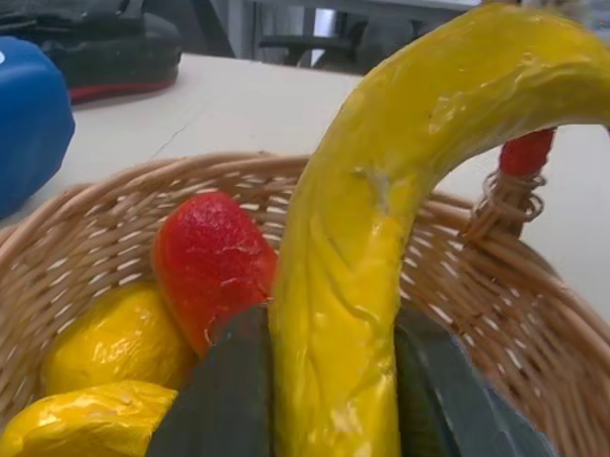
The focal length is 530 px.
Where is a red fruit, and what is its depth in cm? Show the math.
Pixel: (215, 257)
Edge pixels: (166, 300), (256, 225)
Apparent span = √((256 − 166)² + (300 − 225)²) = 117 px
Physical span ≈ 4.6 cm
Distance = focal length × physical span ÷ apparent span = 530 × 4.6 ÷ 117 = 20.8 cm
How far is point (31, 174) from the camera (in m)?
0.363
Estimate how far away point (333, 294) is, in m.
0.076
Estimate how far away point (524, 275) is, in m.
0.188
